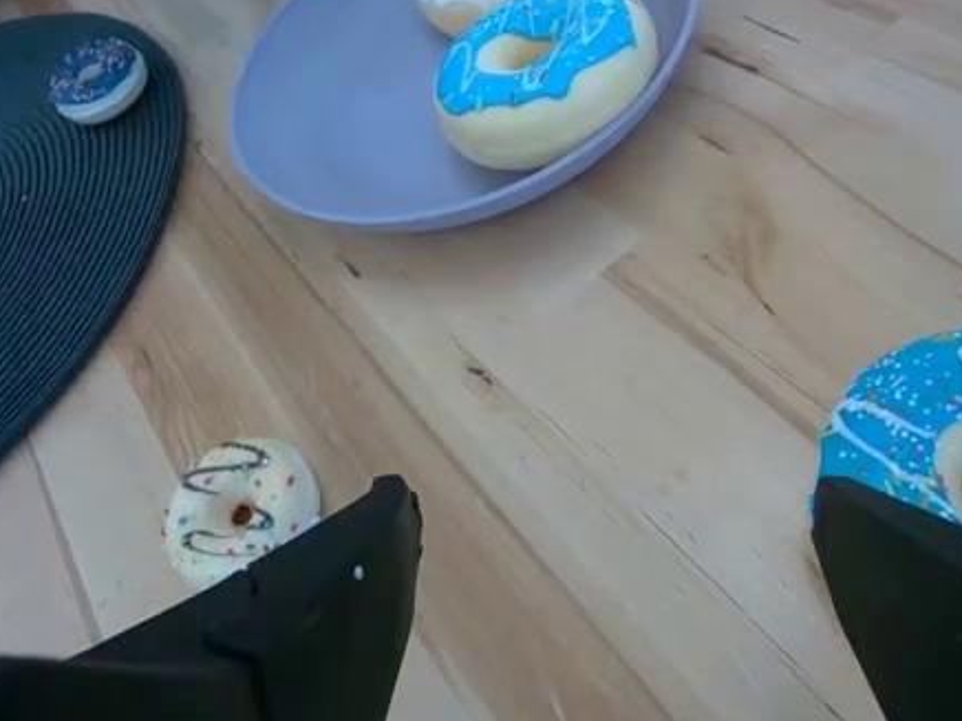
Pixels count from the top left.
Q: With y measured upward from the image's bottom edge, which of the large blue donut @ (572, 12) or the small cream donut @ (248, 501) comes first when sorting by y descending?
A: the large blue donut
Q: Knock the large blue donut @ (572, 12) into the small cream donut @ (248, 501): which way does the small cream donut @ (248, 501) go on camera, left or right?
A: left
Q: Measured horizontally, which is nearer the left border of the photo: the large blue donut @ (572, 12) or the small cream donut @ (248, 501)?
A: the small cream donut
